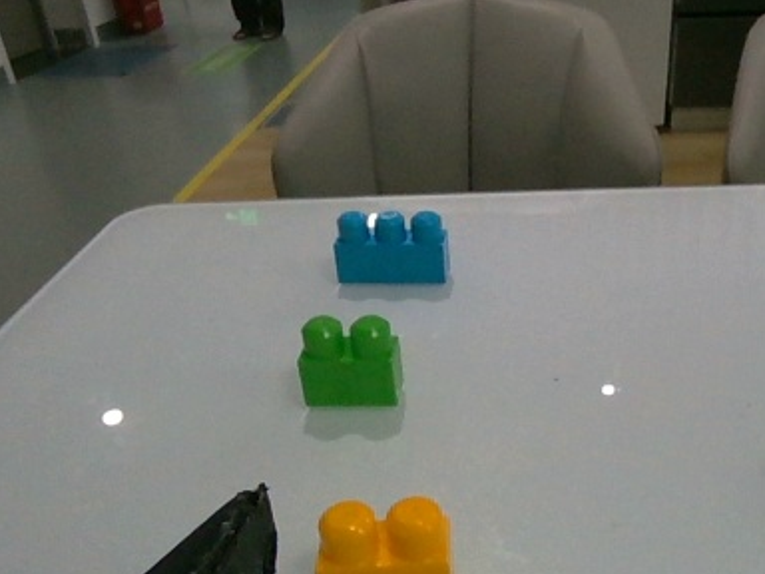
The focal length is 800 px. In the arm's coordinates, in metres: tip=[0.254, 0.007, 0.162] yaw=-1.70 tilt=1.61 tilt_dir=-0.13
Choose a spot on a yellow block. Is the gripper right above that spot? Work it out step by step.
Yellow block: at (385, 569)
Where the gripper would land: below the image
Gap right in the image ≈ -0.058 m
Gap up in the image ≈ 0.194 m
Image right, in the arm's axes = (cos(yaw), sin(yaw)) = (cos(-1.70), sin(-1.70)) = (-0.129, -0.992)
Image up, in the arm's axes = (-sin(yaw), cos(yaw)) = (0.992, -0.129)
Move = gap right × image right + gap up × image up = -0.058 × (-0.129, -0.992) + 0.194 × (0.992, -0.129) = (0.200, 0.033) m
New position = tip + move = (0.254, 0.007) + (0.200, 0.033) = (0.454, 0.040) m
Distance to move = √(0.200² + 0.033²) = 0.203 m
Lined up (within 0.02 m)? 0.203 ≥ 0.02, so no
